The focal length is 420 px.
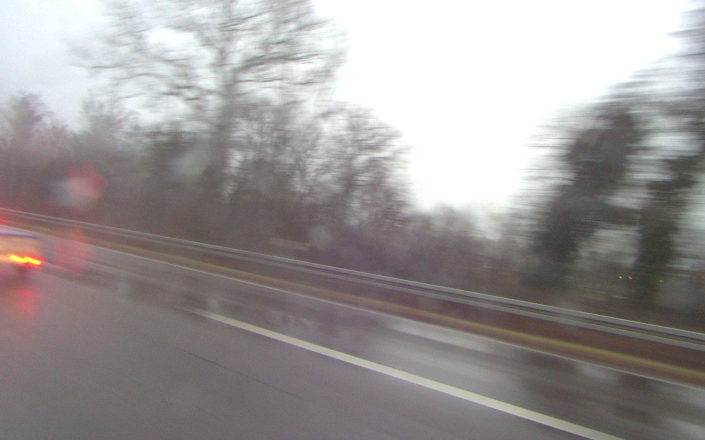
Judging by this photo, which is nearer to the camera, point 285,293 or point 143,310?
point 143,310

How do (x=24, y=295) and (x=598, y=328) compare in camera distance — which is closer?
(x=24, y=295)

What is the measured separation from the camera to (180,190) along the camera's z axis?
32.4m

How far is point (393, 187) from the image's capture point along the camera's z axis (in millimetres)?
40015

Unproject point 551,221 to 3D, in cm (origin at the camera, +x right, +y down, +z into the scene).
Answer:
(1277, 11, 2641)

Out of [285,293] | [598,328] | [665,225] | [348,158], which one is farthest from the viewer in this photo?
[348,158]

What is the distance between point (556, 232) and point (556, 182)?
354cm

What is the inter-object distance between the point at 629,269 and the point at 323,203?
2899cm

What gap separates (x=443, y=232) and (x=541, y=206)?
88.9ft

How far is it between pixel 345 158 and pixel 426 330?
4213 centimetres

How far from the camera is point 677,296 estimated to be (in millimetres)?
17826

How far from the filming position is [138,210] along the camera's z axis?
45296 mm

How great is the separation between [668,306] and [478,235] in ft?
137

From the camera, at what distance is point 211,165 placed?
3439 cm

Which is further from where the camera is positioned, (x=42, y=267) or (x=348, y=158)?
(x=348, y=158)

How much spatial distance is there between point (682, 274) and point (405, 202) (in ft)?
78.9

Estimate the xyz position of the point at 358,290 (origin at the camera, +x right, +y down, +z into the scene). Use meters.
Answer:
(0.27, 2.78, 17.06)

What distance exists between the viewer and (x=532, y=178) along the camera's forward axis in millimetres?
27974

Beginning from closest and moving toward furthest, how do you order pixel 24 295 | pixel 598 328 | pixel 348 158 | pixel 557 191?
pixel 24 295, pixel 598 328, pixel 557 191, pixel 348 158

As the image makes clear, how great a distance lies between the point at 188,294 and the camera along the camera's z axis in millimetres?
9209

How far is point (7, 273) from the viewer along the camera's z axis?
6.96 meters

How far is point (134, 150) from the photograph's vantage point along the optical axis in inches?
1140

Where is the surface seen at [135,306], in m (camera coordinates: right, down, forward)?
(-3.64, 1.41, 7.25)
